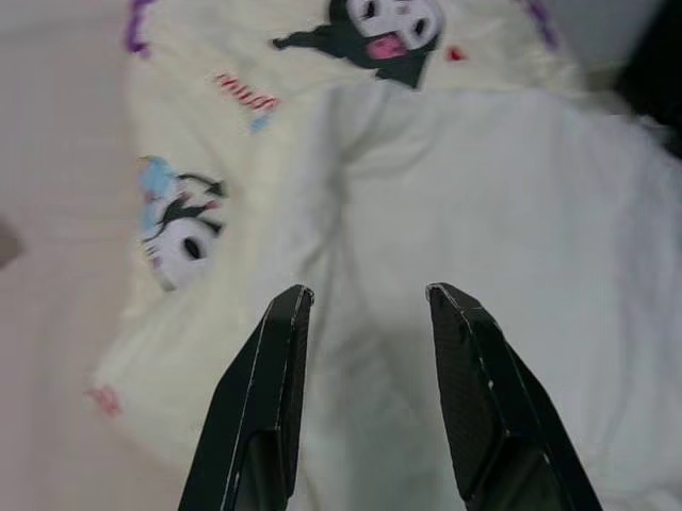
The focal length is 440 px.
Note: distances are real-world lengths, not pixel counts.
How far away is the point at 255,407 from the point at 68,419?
1.401ft

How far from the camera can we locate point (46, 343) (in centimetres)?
43.5

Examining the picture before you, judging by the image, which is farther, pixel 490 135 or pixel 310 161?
pixel 490 135

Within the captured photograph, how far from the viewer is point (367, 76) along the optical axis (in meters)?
0.543

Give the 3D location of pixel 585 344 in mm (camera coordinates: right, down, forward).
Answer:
(181, 68, 331)

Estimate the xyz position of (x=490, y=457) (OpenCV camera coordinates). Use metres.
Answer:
(0.024, 0.033, 0.071)

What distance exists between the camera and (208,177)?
437mm

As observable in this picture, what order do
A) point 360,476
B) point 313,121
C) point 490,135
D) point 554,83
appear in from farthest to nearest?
point 554,83 > point 490,135 > point 313,121 > point 360,476

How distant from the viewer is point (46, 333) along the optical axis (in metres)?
0.440

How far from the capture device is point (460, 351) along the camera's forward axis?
8.5cm

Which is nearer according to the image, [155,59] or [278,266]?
[278,266]

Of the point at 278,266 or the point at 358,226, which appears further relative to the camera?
the point at 358,226

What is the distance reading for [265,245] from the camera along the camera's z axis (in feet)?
0.992

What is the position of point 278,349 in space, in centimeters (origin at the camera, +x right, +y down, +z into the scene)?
(-1.2, 1.7, 7.9)

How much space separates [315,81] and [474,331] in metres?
0.518

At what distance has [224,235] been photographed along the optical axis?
36.4cm

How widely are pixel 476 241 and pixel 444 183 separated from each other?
0.231 feet

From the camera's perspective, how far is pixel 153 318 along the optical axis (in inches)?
13.69

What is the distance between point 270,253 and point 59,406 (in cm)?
27.8

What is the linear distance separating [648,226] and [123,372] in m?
0.446

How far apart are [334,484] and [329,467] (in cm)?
1.0

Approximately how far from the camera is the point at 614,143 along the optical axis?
44.6 centimetres

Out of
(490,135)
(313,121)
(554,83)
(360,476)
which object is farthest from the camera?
(554,83)
